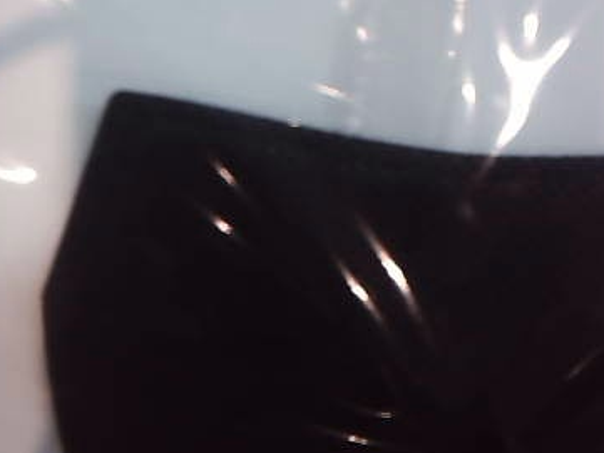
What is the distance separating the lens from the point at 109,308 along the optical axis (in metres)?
0.101

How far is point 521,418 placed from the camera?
109 mm

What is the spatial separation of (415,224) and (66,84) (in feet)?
0.161

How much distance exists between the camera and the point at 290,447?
0.106 meters

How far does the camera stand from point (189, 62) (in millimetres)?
94

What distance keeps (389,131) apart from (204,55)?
26 mm

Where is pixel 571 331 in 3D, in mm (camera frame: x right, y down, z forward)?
(37, 14, 108)

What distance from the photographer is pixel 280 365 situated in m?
0.103

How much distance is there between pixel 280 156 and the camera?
0.098 meters

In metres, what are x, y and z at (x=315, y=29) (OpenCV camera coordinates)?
(0.002, -0.025, 0.094)

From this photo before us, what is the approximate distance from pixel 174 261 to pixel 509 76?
0.050 m

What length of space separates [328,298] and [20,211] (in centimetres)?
4.2

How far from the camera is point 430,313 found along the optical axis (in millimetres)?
104

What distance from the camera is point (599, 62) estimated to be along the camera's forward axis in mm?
98

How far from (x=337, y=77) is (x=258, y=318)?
3.3cm

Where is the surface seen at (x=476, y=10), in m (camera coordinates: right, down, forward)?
(0.022, -0.027, 0.095)

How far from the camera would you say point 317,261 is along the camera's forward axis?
0.101m
